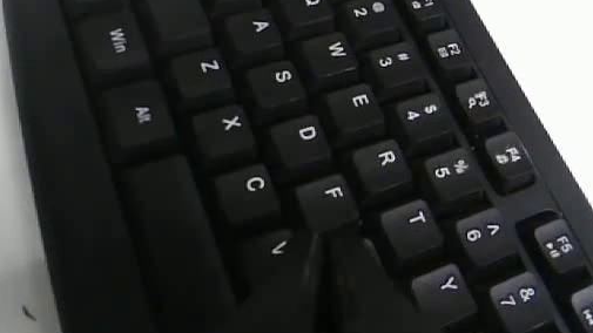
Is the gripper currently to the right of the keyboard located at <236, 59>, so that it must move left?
Yep.
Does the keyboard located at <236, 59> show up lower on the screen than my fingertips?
Nope.
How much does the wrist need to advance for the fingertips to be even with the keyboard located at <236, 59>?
About 65 millimeters.
